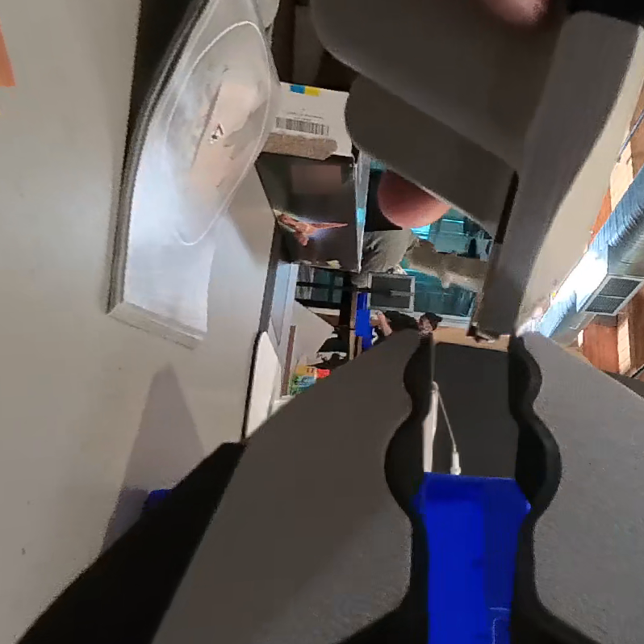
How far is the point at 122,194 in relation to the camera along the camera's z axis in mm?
273

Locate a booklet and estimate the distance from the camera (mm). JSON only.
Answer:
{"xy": [194, 194], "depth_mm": 342}

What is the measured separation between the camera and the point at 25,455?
0.21 metres

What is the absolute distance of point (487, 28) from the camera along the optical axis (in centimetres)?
11.3

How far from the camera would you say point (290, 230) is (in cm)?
64.0
